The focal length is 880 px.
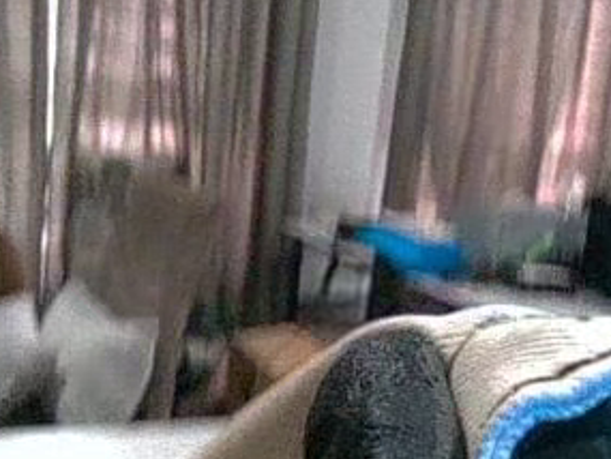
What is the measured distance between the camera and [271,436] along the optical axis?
11.8cm

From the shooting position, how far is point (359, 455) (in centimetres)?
6.9

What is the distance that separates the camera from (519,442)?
7.2cm

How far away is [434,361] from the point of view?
8.9 cm

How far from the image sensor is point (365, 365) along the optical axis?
88 mm

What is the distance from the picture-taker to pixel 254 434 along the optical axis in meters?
0.122

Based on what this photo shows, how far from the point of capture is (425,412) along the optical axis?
0.076 m
